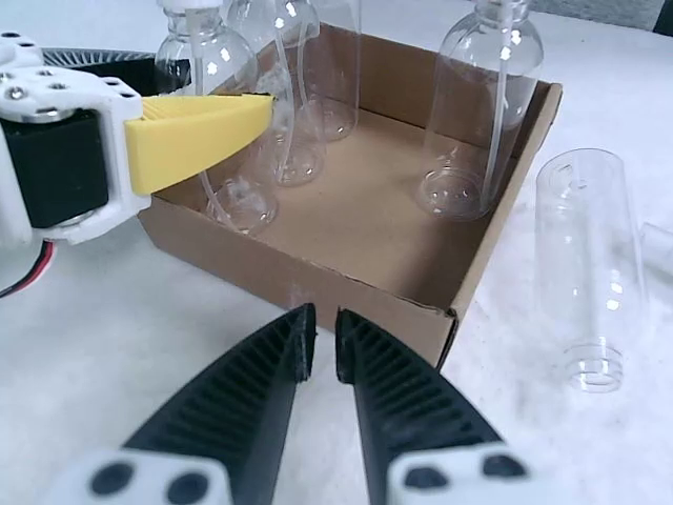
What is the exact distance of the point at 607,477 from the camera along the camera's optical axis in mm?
192

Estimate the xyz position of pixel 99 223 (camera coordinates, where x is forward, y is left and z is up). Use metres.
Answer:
(0.158, 0.082, 0.010)

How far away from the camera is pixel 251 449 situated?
0.281 ft

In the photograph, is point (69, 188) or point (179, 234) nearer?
point (69, 188)

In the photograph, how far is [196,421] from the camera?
89mm

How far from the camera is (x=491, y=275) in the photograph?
0.828 ft

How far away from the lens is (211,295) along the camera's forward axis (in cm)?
24.3

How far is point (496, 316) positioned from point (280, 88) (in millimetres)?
161

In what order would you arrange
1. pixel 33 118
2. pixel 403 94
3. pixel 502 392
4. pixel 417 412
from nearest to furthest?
pixel 417 412 < pixel 33 118 < pixel 502 392 < pixel 403 94

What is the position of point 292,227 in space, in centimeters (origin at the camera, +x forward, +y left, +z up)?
(27.5, 3.1, 1.5)

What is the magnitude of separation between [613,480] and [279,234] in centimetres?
19.5

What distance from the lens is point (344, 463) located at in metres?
0.197

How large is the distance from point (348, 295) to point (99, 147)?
0.342 feet

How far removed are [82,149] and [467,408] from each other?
0.437 ft

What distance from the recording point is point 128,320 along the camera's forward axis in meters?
0.231

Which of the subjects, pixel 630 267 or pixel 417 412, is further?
pixel 630 267

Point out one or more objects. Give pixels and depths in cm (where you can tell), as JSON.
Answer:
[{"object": "uncapped bottle", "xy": [589, 263], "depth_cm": 25.5}, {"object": "cardboard box", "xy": [348, 302]}]

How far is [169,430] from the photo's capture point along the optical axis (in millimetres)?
87
